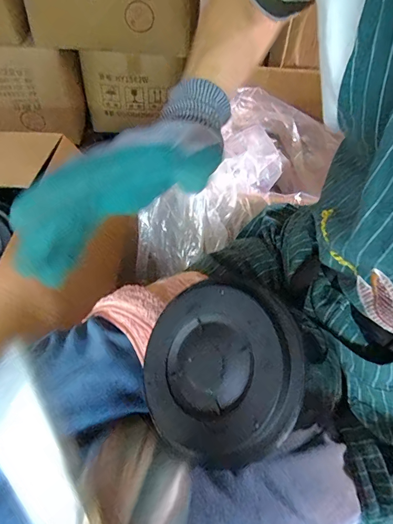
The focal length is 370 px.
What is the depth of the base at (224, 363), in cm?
25.4
